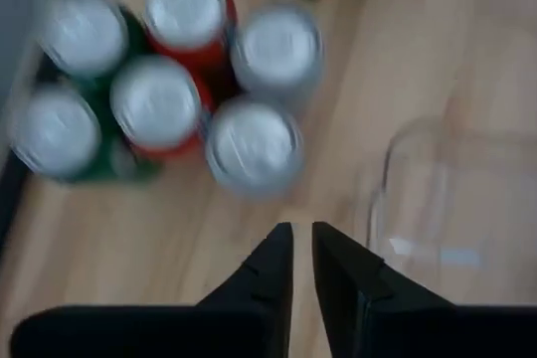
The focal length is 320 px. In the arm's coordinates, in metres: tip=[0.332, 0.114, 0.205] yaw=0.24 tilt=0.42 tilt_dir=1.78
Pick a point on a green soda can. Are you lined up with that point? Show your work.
Green soda can: pixel (69, 144)
Going straight down, the gripper lands at: (277, 217)
Error right in the picture ≈ -0.132 m
Error up in the picture ≈ 0.049 m
Picture right, in the arm's axes = (cos(yaw), sin(yaw)) = (cos(0.24), sin(0.24)) = (0.971, 0.238)
Picture up, in the arm's axes = (-sin(yaw), cos(yaw)) = (-0.238, 0.971)
Move = error right × picture right + error up × picture up = -0.132 × (0.971, 0.238) + 0.049 × (-0.238, 0.971) = (-0.140, 0.016) m
New position = tip + move = (0.332, 0.114) + (-0.140, 0.016) = (0.192, 0.130) m
Distance to move = √((-0.140)² + 0.016²) = 0.141 m
Lined up (within 0.02 m)? 0.141 ≥ 0.02, so no
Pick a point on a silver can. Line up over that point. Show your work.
Silver can: pixel (254, 139)
Going straight down, the gripper lands at: (277, 217)
Error right in the picture ≈ -0.019 m
Error up in the picture ≈ 0.052 m
Picture right, in the arm's axes = (cos(yaw), sin(yaw)) = (cos(0.24), sin(0.24)) = (0.971, 0.238)
Picture up, in the arm's axes = (-sin(yaw), cos(yaw)) = (-0.238, 0.971)
Move = error right × picture right + error up × picture up = -0.019 × (0.971, 0.238) + 0.052 × (-0.238, 0.971) = (-0.031, 0.046) m
New position = tip + move = (0.332, 0.114) + (-0.031, 0.046) = (0.301, 0.160) m
Distance to move = √((-0.031)² + 0.046²) = 0.055 m
Already lined up (within 0.02 m)? 0.055 ≥ 0.02, so no
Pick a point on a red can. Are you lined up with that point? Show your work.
Red can: pixel (190, 25)
Going straight down, the gripper lands at: (277, 217)
Error right in the picture ≈ -0.058 m
Error up in the picture ≈ 0.123 m
Picture right, in the arm's axes = (cos(yaw), sin(yaw)) = (cos(0.24), sin(0.24)) = (0.971, 0.238)
Picture up, in the arm's axes = (-sin(yaw), cos(yaw)) = (-0.238, 0.971)
Move = error right × picture right + error up × picture up = -0.058 × (0.971, 0.238) + 0.123 × (-0.238, 0.971) = (-0.086, 0.106) m
New position = tip + move = (0.332, 0.114) + (-0.086, 0.106) = (0.246, 0.220) m
Distance to move = √((-0.086)² + 0.106²) = 0.136 m
Lined up (within 0.02 m)? 0.136 ≥ 0.02, so no
